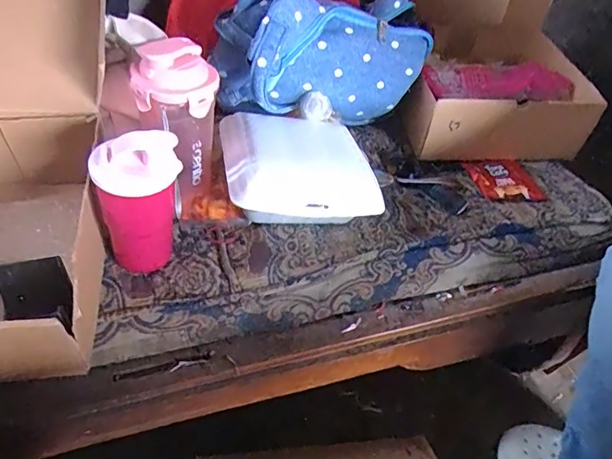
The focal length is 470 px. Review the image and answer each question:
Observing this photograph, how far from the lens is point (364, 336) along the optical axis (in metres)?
0.540

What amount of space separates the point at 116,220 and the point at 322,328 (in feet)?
0.837

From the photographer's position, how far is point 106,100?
0.604m

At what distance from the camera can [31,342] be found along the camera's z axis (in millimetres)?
362

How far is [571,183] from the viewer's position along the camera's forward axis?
2.277ft

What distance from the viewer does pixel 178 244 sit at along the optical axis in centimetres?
54.8

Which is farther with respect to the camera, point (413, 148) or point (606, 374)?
point (413, 148)

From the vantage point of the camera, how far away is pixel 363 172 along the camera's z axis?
1.840 feet

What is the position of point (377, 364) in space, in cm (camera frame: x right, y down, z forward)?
(9.2, 17.2, 59.3)

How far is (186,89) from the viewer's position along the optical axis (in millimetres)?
464

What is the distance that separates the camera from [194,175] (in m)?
0.545

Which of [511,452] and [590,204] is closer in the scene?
[590,204]

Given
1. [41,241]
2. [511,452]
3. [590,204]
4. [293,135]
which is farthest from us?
[511,452]

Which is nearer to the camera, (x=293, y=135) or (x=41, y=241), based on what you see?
(x=41, y=241)

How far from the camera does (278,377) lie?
53.6 centimetres

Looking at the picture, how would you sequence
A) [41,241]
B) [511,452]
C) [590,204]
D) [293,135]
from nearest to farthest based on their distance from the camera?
[41,241]
[293,135]
[590,204]
[511,452]

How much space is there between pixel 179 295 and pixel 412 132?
1.399 feet

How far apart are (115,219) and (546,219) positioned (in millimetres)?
532

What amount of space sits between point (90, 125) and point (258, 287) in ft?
0.852

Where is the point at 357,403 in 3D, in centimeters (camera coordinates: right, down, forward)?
(8.8, 29.6, 79.3)

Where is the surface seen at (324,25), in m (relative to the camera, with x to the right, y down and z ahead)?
(0.024, -0.264, 0.604)

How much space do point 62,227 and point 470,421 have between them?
0.710 meters

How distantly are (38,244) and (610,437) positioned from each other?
0.746m
